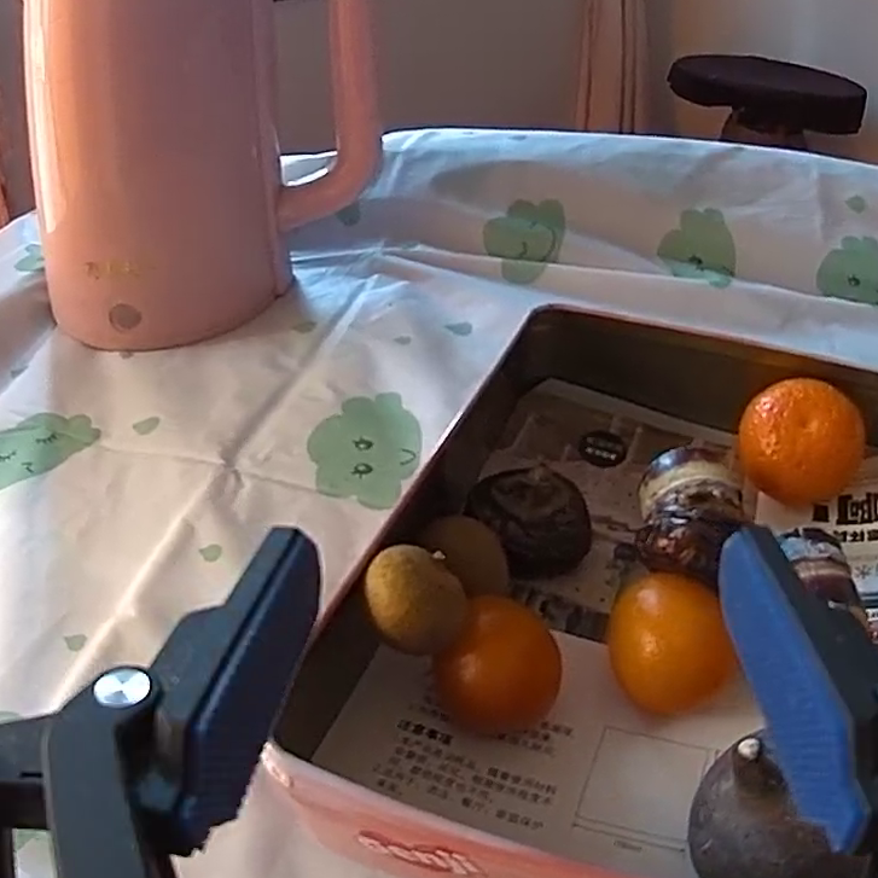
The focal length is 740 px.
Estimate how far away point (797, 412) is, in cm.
24.1
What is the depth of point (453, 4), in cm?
164.0
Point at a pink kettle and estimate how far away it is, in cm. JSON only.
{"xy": [166, 208], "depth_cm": 31.3}
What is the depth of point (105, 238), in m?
0.308
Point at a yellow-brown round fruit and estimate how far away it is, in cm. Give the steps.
Location: (414, 600)
Opposite edges: (371, 560), (452, 641)
Size in pixels = sqrt((452 - 371)^2 + (641 - 560)^2) = 115 px
Physical size: about 2.7 cm
Depth = focal length * physical size / size in pixels = 740 * 2.7 / 115 = 17.4 cm
